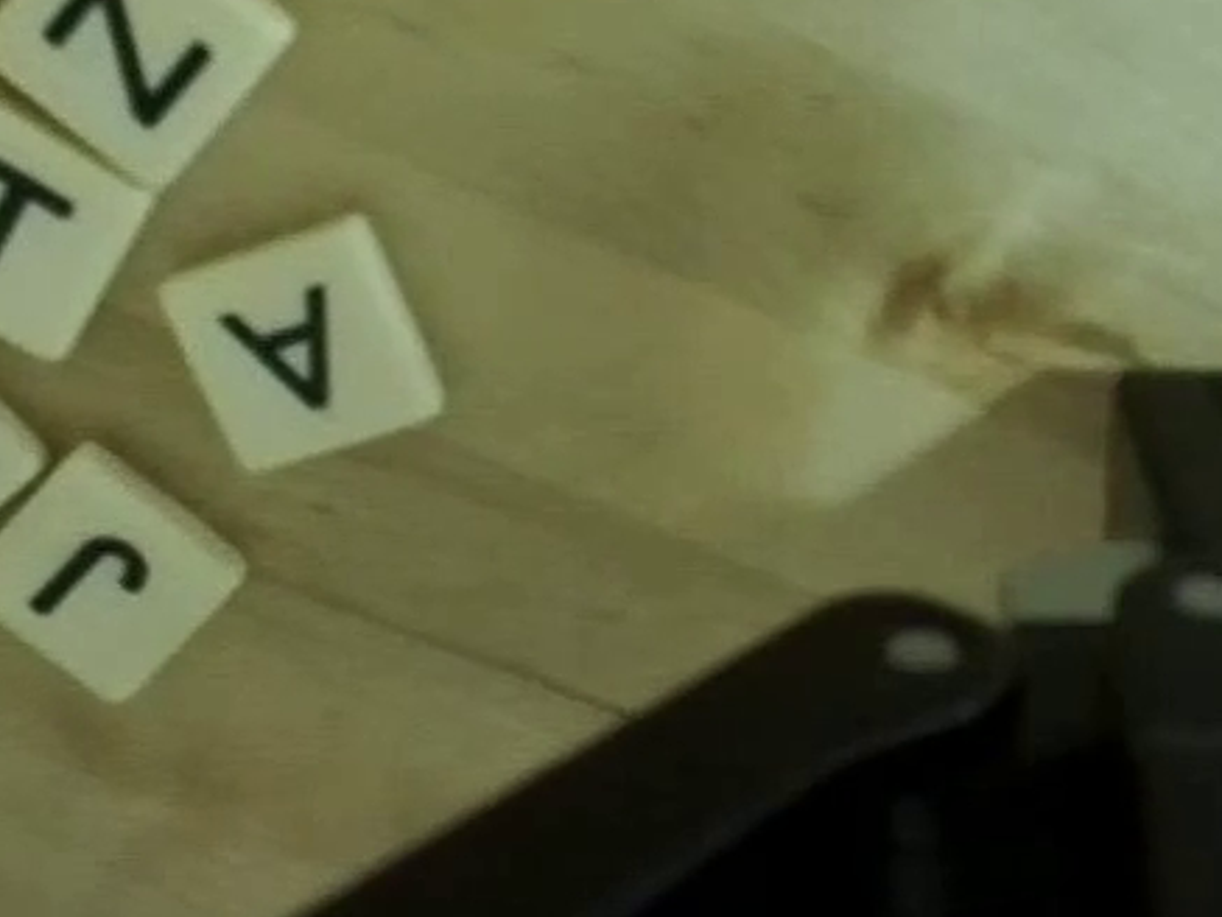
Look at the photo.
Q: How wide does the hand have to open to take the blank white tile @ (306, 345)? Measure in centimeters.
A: 1.9 centimeters
